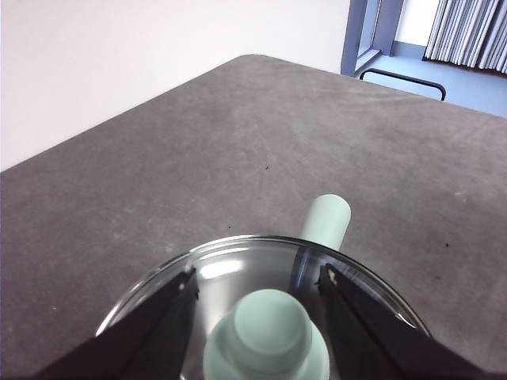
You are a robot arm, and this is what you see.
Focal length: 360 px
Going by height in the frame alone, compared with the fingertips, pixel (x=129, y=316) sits lower.
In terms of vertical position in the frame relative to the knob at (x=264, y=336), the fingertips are further up.
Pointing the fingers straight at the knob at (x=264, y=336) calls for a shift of 0.0 inches to the right and 0.9 inches down.
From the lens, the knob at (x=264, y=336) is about 5.0 inches away.
